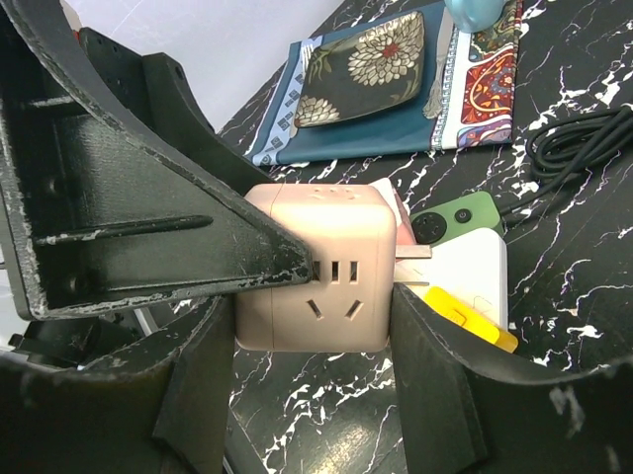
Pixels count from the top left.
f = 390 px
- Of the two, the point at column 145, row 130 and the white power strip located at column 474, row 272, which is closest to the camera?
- The point at column 145, row 130
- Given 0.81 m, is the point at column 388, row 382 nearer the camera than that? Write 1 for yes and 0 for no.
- 1
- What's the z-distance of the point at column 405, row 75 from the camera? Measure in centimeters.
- Roughly 54.0 cm
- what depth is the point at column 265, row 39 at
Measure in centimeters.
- Roughly 75.4 cm
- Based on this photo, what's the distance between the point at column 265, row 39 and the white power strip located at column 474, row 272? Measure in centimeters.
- Roughly 64.4 cm
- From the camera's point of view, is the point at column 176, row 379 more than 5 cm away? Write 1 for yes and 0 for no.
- 1
